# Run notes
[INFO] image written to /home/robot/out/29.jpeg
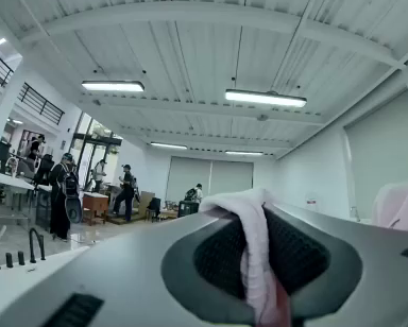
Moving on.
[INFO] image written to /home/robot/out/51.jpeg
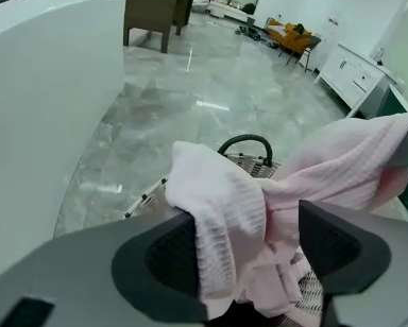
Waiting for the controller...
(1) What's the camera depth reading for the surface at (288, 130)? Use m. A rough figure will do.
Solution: 1.1
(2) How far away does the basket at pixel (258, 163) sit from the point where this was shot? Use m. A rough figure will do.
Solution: 0.3
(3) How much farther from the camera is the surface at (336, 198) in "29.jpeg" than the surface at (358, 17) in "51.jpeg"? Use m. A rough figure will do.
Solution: 1.4
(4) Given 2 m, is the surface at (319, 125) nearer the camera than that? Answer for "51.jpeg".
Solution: yes
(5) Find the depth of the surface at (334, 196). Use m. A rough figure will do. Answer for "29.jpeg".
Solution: 2.6
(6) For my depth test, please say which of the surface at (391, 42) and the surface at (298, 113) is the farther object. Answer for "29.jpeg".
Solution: surface at (298, 113)
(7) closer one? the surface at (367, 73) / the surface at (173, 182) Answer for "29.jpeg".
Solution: surface at (367, 73)
